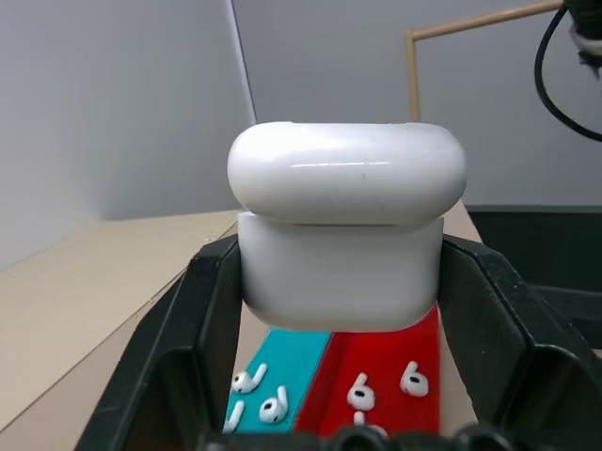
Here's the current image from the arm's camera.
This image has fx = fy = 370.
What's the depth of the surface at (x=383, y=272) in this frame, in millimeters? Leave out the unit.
84

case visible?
Yes.

